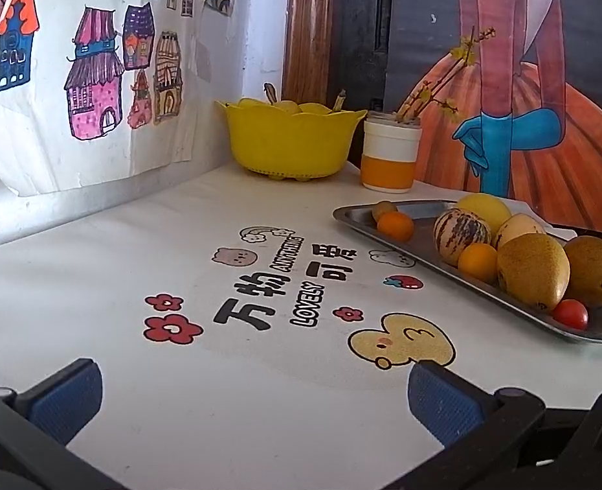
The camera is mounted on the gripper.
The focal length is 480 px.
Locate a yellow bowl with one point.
(289, 140)
